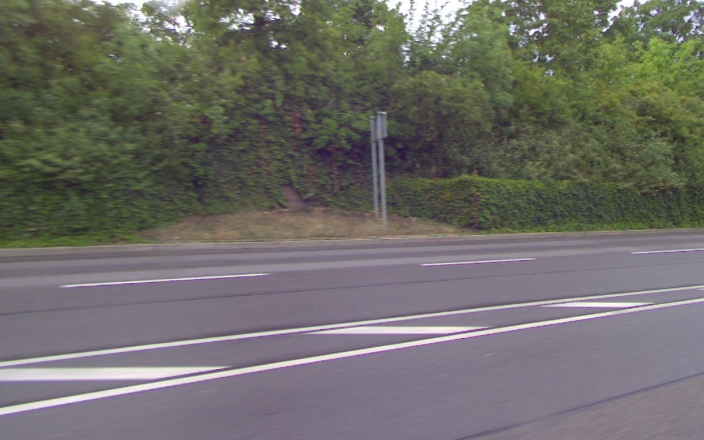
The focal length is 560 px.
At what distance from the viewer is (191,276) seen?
26.9ft

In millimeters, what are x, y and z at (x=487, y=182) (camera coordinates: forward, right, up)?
(16386, 3944, 1072)

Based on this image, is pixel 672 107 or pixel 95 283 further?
pixel 672 107

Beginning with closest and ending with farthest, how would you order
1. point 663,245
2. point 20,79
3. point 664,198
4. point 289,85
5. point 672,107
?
point 20,79 < point 663,245 < point 289,85 < point 664,198 < point 672,107

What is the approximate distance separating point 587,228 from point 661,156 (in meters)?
6.59

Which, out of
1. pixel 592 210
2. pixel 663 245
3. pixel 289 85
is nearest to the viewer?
pixel 663 245

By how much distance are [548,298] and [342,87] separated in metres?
10.4

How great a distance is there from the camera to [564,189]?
58.6 ft

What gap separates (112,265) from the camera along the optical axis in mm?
8857

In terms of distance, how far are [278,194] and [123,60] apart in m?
4.99

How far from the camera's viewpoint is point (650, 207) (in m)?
19.7

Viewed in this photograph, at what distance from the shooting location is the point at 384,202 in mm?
16461

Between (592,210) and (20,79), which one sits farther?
(592,210)

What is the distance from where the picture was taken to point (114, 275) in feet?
26.4

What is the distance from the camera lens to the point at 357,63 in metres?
17.3

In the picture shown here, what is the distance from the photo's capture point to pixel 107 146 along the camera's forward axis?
11530 mm

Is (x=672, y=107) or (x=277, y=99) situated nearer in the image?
(x=277, y=99)

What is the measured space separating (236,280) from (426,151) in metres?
10.9

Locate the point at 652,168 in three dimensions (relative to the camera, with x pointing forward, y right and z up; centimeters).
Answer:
(1989, 1048, 174)

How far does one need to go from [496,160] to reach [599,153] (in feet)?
15.0

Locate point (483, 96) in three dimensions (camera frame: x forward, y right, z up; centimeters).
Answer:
(1650, 388, 353)

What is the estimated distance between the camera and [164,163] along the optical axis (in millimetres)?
13307

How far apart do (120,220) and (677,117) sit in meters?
21.5
